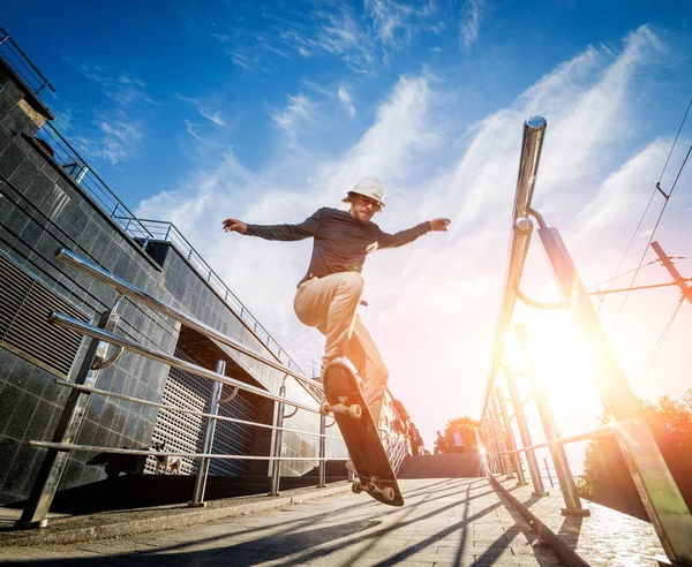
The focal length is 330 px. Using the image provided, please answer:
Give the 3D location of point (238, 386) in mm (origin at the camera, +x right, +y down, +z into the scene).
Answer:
(-898, 860, 2768)

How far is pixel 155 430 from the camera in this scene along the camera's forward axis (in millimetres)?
8625

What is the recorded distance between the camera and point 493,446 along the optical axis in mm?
6410

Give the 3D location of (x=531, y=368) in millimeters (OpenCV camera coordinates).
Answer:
(1601, 733, 2875)

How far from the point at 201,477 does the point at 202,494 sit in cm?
15

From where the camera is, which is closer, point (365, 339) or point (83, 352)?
point (365, 339)

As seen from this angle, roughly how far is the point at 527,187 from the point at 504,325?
1375 mm

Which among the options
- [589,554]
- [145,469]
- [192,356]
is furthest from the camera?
[192,356]

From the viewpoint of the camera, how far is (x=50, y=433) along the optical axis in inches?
239

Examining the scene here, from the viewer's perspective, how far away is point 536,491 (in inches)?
124

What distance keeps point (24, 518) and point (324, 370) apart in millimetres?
1754

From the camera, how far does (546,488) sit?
3.51 meters

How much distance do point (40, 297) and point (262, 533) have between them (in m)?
6.87

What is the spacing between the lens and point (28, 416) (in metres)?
5.79

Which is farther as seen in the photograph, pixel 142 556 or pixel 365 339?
pixel 365 339

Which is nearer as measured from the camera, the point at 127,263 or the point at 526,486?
the point at 526,486

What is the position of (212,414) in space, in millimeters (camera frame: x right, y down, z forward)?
(-1307, 1284, 3260)

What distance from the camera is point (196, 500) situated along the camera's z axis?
9.48 ft

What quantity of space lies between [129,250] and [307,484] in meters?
7.03

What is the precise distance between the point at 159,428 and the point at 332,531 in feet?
27.9

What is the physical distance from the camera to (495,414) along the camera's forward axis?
5.35 metres

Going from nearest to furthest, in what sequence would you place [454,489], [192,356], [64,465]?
[64,465], [454,489], [192,356]

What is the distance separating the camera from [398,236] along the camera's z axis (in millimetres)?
3273
